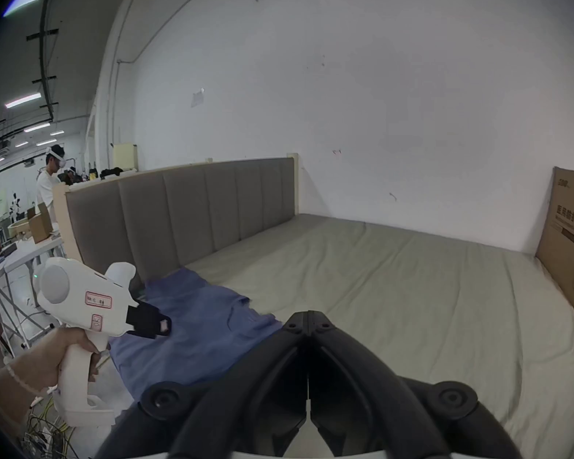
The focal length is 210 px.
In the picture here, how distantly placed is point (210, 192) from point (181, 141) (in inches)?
64.47

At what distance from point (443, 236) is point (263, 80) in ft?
4.852

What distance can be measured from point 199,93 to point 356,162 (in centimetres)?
159.5

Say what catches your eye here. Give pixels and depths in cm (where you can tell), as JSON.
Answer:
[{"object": "person", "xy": [46, 183]}, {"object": "shirt", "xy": [199, 313], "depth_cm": 47.0}]

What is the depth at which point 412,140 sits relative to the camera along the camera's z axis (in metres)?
0.826

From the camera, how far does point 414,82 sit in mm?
711

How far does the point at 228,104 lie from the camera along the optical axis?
4.629 ft

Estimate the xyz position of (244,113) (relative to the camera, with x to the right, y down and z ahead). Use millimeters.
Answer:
(-326, -843, 1354)

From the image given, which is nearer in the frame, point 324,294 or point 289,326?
point 289,326

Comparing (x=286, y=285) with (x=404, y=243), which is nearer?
(x=286, y=285)

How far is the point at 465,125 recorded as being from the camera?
641 millimetres

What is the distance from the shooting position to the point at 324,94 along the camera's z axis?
99.9 centimetres

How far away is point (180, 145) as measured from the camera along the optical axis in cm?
194.0

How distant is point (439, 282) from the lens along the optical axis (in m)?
0.512

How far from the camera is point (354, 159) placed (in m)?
1.033

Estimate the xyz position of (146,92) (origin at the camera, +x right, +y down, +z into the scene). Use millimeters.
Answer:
(-2215, -2073, 2260)

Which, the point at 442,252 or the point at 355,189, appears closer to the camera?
the point at 442,252

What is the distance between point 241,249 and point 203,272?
0.662 feet
